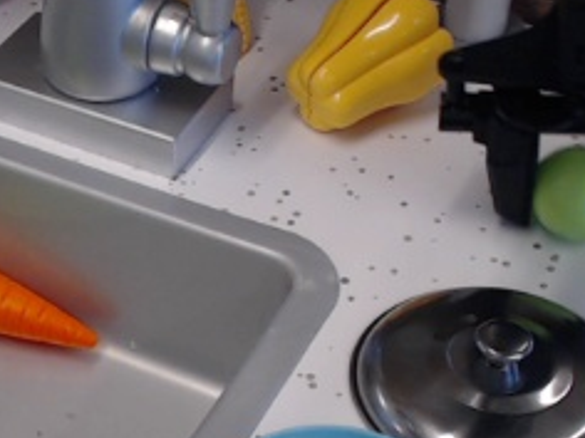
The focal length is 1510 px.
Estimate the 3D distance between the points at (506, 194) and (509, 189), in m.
0.003
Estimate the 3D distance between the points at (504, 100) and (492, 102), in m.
0.004
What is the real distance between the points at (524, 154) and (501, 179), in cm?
1.4
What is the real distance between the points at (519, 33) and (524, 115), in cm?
2.7
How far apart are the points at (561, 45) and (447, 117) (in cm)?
4.9
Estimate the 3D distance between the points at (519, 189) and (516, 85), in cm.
3.8
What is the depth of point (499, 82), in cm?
50.3
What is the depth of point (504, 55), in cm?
49.5
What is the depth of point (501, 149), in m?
0.506
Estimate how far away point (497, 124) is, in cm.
49.8
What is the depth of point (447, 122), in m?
0.513
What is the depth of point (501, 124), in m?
0.498
